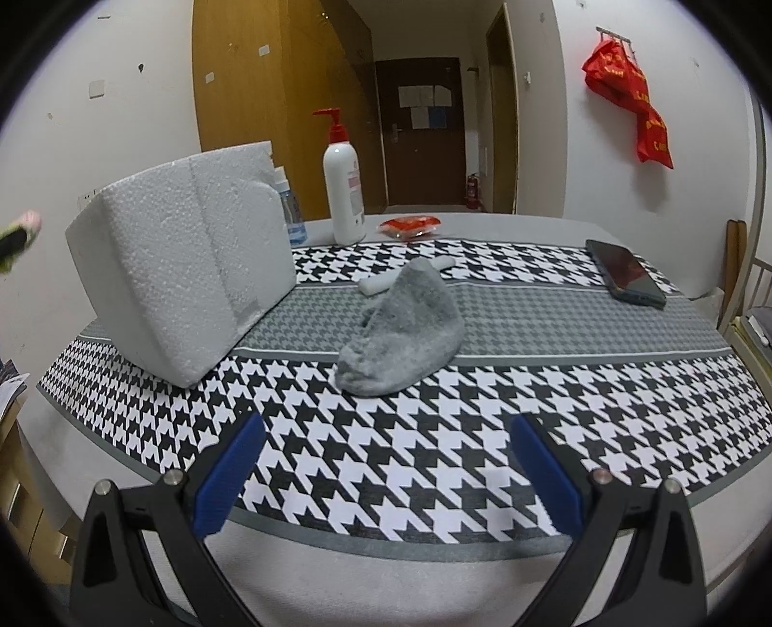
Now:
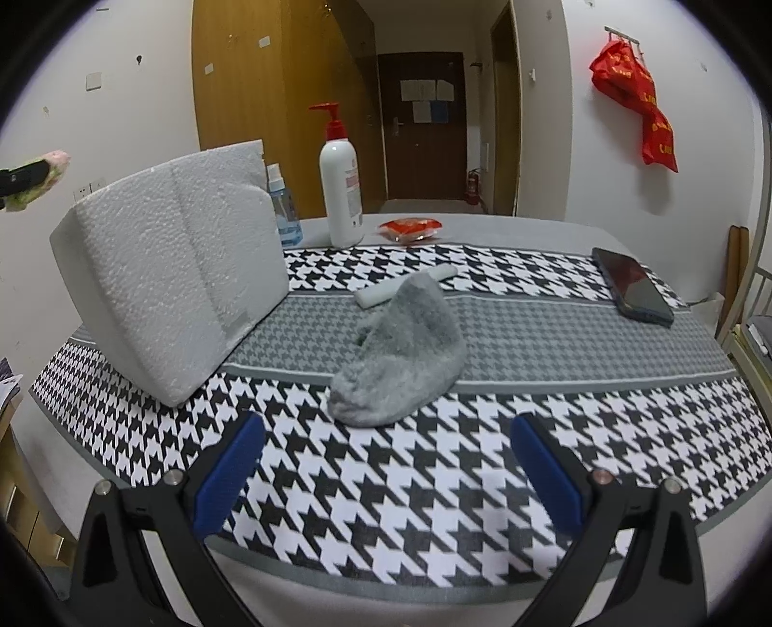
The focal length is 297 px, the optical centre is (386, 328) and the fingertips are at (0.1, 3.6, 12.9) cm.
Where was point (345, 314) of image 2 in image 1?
[350, 301]
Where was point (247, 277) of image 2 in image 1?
[257, 267]
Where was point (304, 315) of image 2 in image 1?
[311, 304]
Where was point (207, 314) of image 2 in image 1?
[220, 300]
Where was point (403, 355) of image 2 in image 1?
[405, 332]
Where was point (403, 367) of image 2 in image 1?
[405, 343]
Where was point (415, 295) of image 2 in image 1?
[415, 278]
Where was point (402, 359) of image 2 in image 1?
[404, 336]
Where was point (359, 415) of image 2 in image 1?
[365, 384]
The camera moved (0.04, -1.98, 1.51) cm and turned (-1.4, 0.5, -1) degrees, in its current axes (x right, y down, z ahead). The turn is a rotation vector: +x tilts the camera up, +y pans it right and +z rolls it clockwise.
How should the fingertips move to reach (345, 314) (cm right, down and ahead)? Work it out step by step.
Same point in image 1: (350, 301)
Lens distortion: small
With the camera's turn undone = (350, 301) rotated by (1.4, -0.5, 1) degrees = (348, 293)
Shift in y = 293 - 314 = -21 px
Pixels from centre = 293 - 328 = -35 px
Depth = (focal length × move down - pixels from centre × move ahead) / shift = (297 × (-1.98) - (-35) × 1.51) / (-21) = (-588.06 - (-52.85)) / (-21) = -535.21 / (-21) = 25.5 cm
Right of the camera = (x - centre x) × depth / focal length = (345 - 386) × 25.5 / 297 = -3.5 cm
Down from the camera = (y - centre y) × depth / focal length = (314 - 328) × 25.5 / 297 = -1.2 cm
From the fingertips = (right, down, depth) - fingertips = (-3.5, -1.2, 25.5) - (0.1, 3.6, 12.9) = (-3.6, -4.8, 12.6) cm
Is that point where the fingertips would close? no
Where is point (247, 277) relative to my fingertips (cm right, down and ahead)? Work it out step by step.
Same point in image 1: (257, 267)
Lens distortion: small
With the camera's turn undone = (257, 267) rotated by (1.4, -0.5, 1) degrees = (254, 257)
Shift in y = 257 - 277 = -20 px
Pixels from centre = 257 - 328 = -71 px
Depth = (focal length × move down - pixels from centre × move ahead) / shift = (297 × (-1.98) - (-71) × 1.51) / (-20) = (-588.06 - (-107.21)) / (-20) = -480.85 / (-20) = 24.0 cm
Right of the camera ≈ -12.3 cm
Down from the camera ≈ -4.6 cm
From the fingertips = (right, down, depth) - fingertips = (-12.3, -4.6, 24.0) - (0.1, 3.6, 12.9) = (-12.4, -8.2, 11.1) cm
Is that point where the fingertips would close? no
